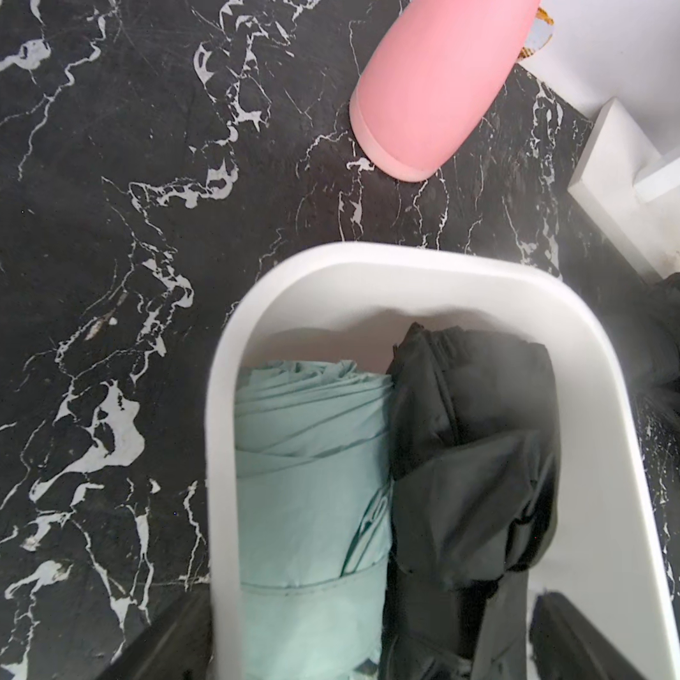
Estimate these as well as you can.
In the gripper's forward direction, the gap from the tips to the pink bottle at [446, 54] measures 23.0 centimetres.
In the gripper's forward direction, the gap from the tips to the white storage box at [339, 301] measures 7.8 centimetres.
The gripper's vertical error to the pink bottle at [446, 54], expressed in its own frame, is 12.9 centimetres up.
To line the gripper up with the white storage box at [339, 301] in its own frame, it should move 1.2 centimetres left and 4.3 centimetres up.
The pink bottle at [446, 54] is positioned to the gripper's right.
